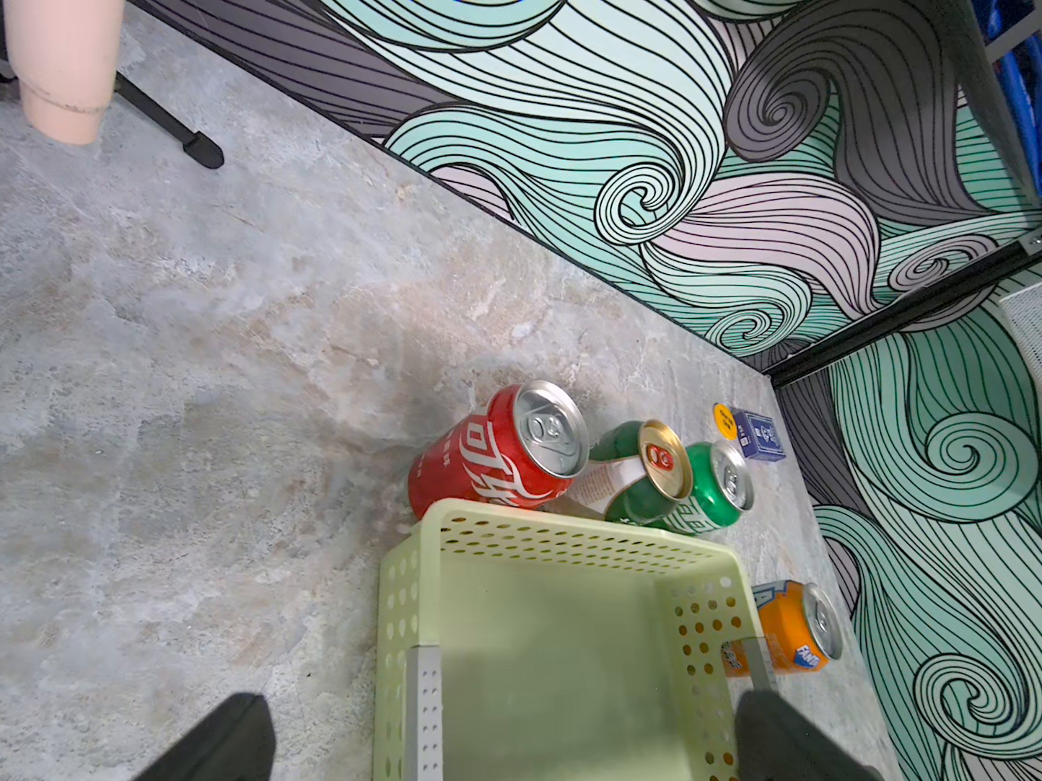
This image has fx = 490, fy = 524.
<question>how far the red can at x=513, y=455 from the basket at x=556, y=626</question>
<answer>Roughly 16.5 cm.</answer>
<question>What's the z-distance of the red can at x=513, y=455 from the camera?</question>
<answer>Looks like 25.0 cm.</answer>
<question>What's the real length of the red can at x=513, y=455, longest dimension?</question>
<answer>I make the red can at x=513, y=455 about 11.4 cm.</answer>
